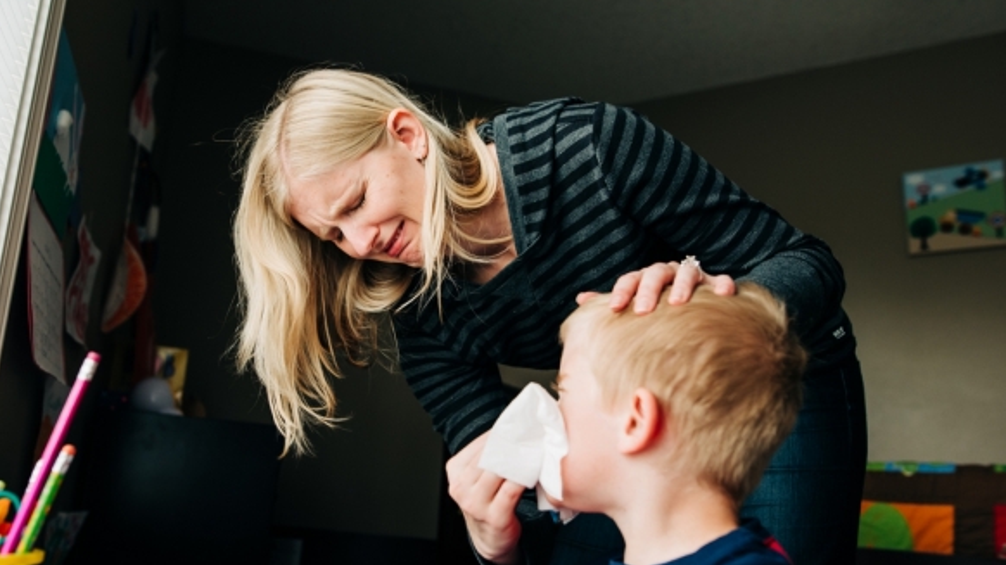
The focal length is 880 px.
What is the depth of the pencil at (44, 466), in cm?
50.0
